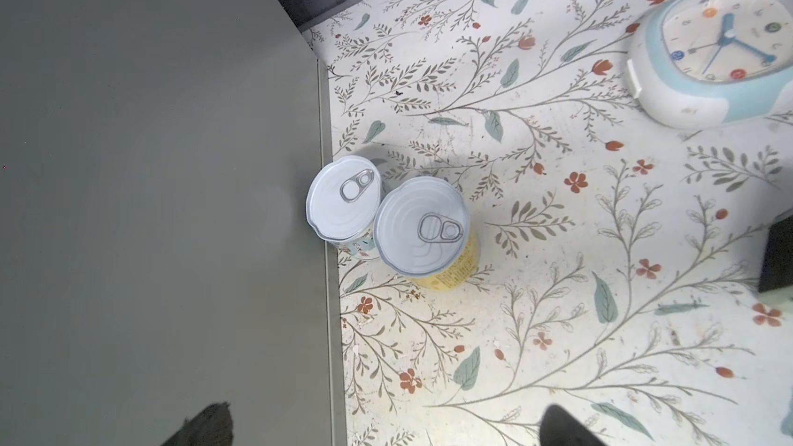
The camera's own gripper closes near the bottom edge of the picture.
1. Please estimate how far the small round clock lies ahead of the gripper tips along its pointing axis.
7.3 inches.
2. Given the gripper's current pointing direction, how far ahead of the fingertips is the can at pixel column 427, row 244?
5.7 inches.
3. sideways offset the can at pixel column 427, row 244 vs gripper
1.3 inches right.
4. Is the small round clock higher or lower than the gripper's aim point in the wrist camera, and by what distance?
3.8 inches up.
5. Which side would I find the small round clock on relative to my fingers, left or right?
Right.
